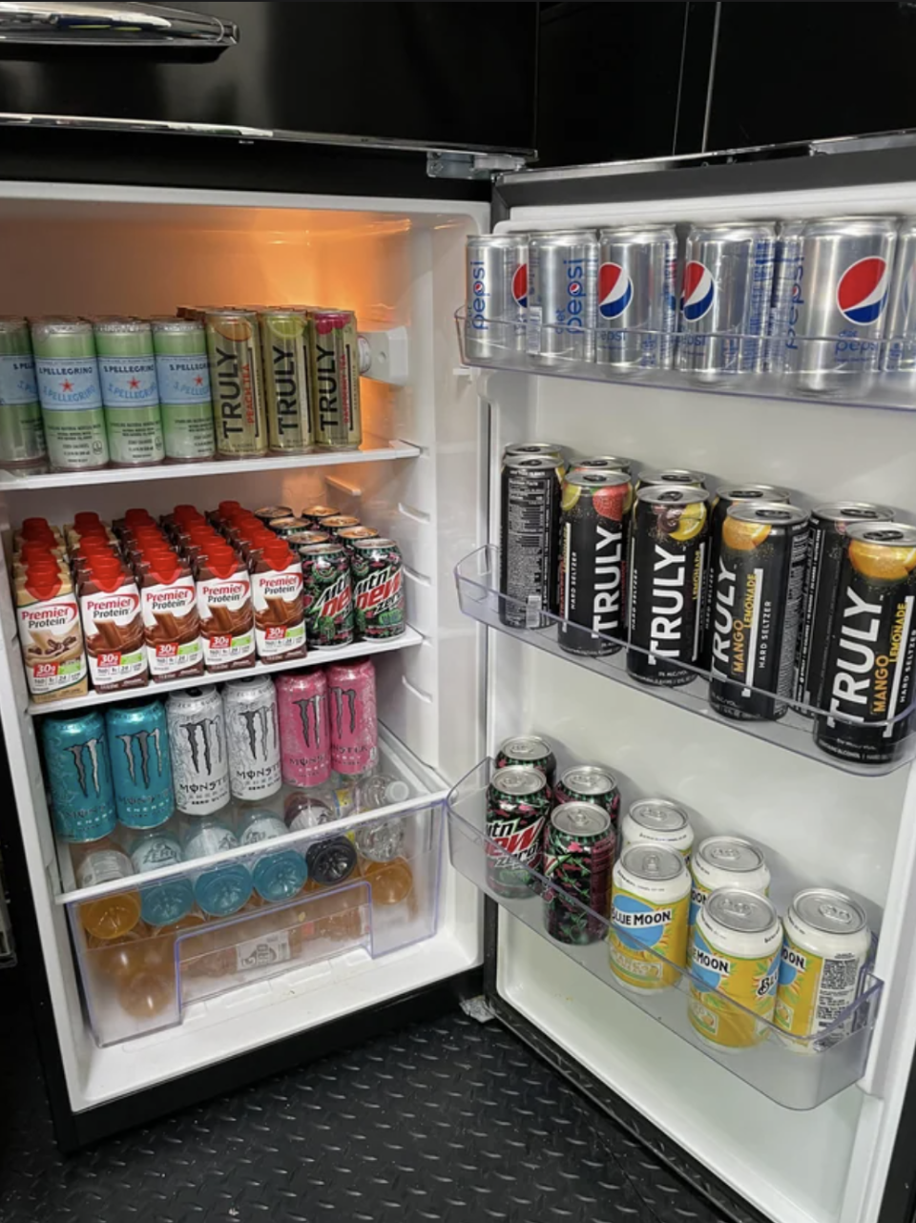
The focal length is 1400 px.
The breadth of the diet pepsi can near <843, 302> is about 2.3 in.
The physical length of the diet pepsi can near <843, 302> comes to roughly 5.1 in.
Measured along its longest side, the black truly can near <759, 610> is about 6.8 in.
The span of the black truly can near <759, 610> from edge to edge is 2.6 in.
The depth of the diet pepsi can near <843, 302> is 39.5 in.
